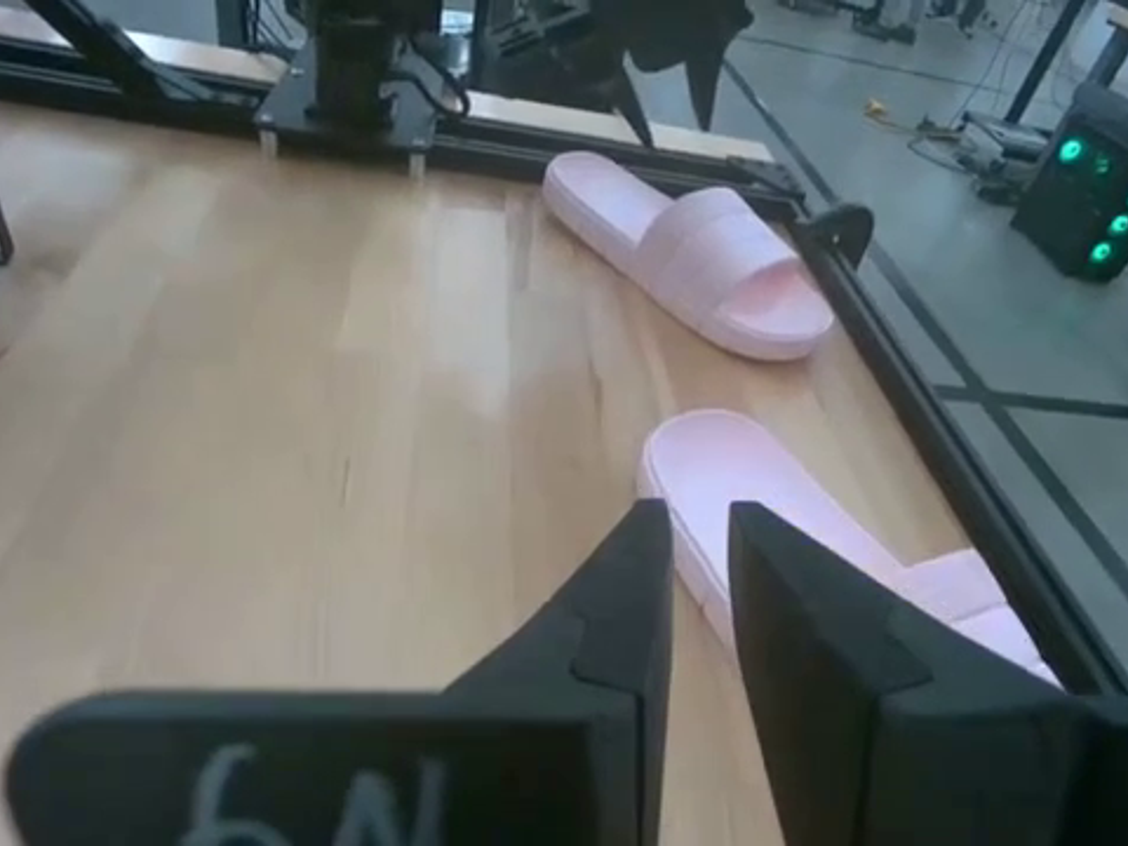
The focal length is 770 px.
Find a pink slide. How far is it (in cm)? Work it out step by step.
Pixel: (694, 247)
Edge pixels: (649, 295), (733, 194)
Apparent size = √((733 − 649)² + (295 − 194)²) = 131 px
Physical size ≈ 8.9 cm
Depth = focal length × physical size / apparent size = 770 × 8.9 / 131 = 52.3 cm
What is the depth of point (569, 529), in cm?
35.1
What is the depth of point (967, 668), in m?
0.061
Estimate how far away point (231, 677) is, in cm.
26.5
